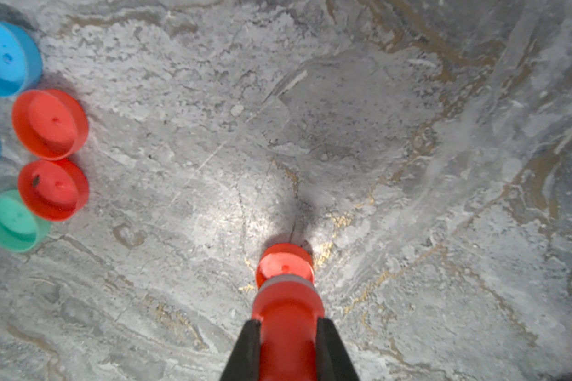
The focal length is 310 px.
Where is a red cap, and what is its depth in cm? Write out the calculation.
Pixel: (48, 117)
Edges: (12, 124), (88, 124)
Span in the image = 88 - 12 = 76 px
Actual span ~ 2.9 cm
Distance from the camera = focal length * actual span / span in the image = 310 * 2.9 / 76 = 11.8 cm
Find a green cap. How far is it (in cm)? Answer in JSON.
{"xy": [15, 228], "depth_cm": 14.3}
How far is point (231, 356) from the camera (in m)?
0.078
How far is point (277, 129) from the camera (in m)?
0.126
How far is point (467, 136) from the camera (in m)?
0.123
